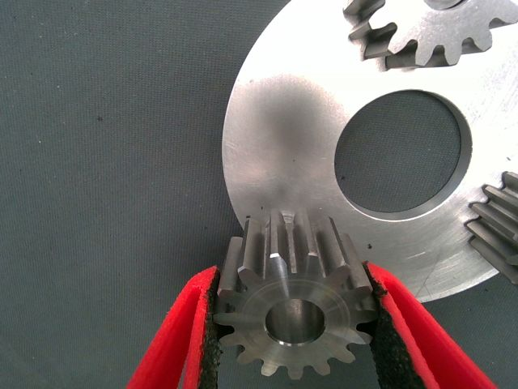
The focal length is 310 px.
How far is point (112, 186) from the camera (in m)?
0.14
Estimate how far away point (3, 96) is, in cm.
12.7
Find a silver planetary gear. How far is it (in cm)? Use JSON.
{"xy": [295, 289], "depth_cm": 7.7}
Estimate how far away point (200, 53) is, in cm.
11.5
